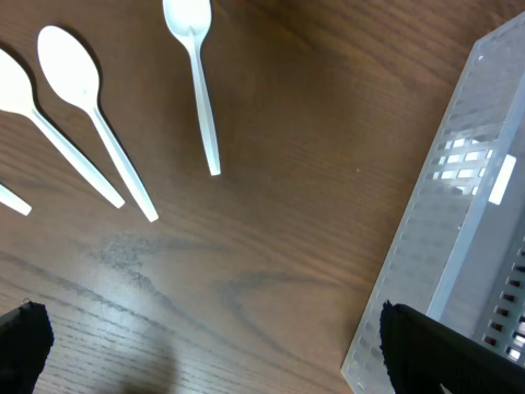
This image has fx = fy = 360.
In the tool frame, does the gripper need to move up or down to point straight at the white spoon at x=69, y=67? Up.
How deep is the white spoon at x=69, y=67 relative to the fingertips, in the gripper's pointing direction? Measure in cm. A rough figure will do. 22 cm.
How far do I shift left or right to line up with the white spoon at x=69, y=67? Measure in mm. 111 mm to the left.
